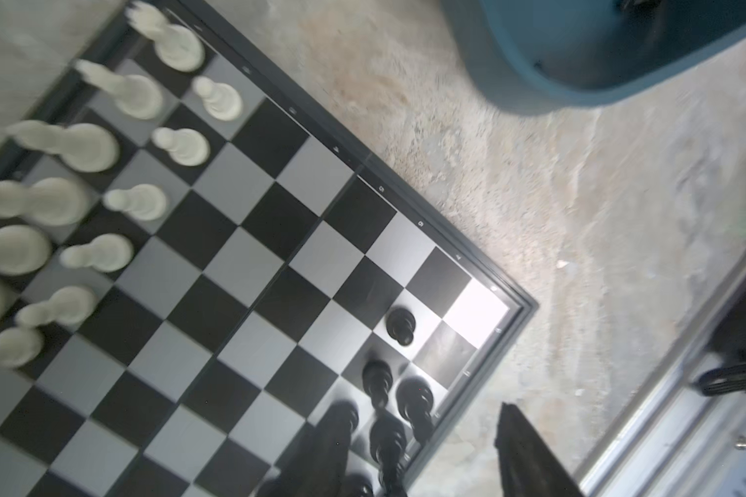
After a quarter turn clockwise of the image, which of the pawn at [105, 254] or the black chessman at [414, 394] lies closer to the right edge?
the pawn
Trimming the picture strip by strip from its top, does the pawn survive longer than the black chessman?
no
Relative to the pawn, is the camera's pointing error a leftward one?
no
If the camera were rotated 180 degrees about its viewing axis, would the pawn appear to the left of the gripper?
no
